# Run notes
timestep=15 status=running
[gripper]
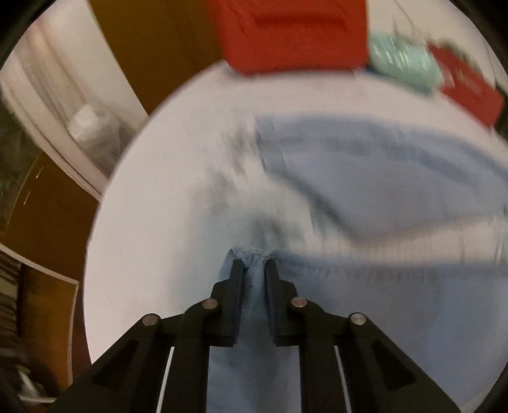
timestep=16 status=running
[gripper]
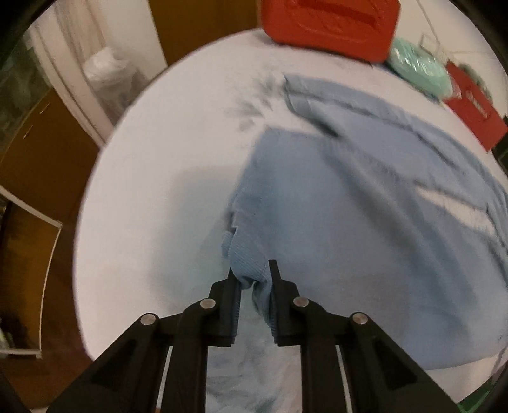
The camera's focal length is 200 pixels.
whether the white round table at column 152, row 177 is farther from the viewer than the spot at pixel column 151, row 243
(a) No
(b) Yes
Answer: b
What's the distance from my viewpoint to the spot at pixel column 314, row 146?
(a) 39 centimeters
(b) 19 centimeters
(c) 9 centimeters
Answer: b
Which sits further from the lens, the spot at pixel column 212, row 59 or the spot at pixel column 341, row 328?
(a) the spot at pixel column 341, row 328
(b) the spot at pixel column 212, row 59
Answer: b
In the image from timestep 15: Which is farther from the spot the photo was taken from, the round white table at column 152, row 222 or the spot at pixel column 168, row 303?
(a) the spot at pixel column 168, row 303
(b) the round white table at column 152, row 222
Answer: b
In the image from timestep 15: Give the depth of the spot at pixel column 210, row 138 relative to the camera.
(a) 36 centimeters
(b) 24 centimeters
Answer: b
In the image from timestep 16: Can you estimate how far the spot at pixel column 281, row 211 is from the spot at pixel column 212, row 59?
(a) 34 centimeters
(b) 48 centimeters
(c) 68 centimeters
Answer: a
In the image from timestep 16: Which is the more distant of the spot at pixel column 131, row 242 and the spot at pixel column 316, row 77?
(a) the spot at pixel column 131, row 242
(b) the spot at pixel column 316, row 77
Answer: b
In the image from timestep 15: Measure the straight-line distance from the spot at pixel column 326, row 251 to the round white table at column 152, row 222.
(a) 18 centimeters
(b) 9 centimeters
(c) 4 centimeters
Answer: a
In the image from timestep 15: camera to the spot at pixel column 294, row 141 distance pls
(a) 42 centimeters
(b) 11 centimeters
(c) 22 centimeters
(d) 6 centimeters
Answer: c
